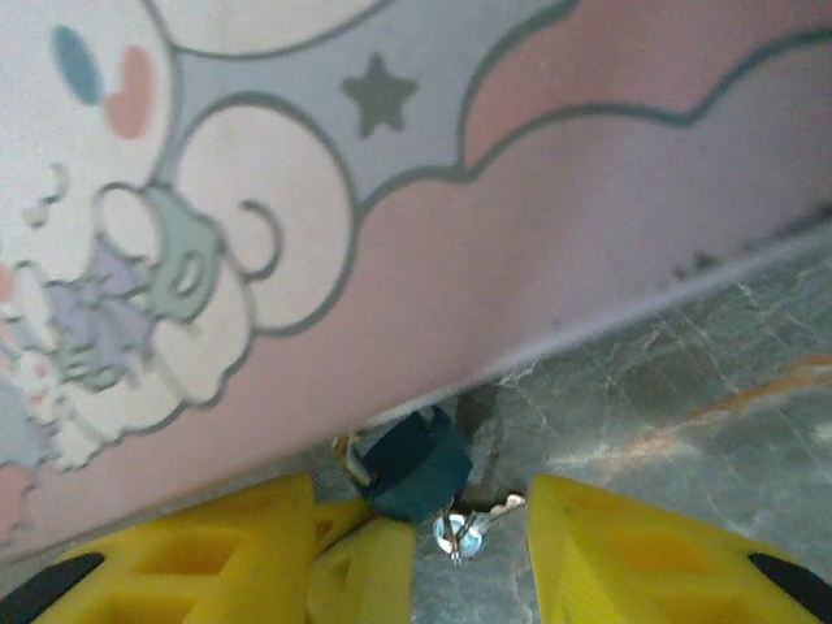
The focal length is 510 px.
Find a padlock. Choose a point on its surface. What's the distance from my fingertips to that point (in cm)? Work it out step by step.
Where the fingertips would meet: pixel (423, 498), depth ≈ 9.3 cm
Padlock: pixel (414, 471), depth ≈ 11.0 cm
Ahead = object depth - fingertip depth = 11.0 - 9.3 = 1.7 cm
Right of the fingertips ≈ -0.2 cm
Down from the fingertips ≈ 0.0 cm
Straight-line distance = sqrt(ahead^2 + right^2 + down^2) = sqrt(1.7^2 + (-0.2)^2 + 0.0^2) = 1.7 cm
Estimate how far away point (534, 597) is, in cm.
13.5
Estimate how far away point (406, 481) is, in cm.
11.0
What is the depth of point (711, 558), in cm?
6.3
